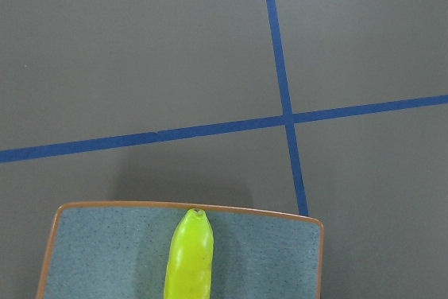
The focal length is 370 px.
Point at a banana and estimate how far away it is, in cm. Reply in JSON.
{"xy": [187, 281], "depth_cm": 26.8}
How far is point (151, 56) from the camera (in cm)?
35.4
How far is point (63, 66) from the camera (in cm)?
33.2
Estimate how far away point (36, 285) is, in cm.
30.6
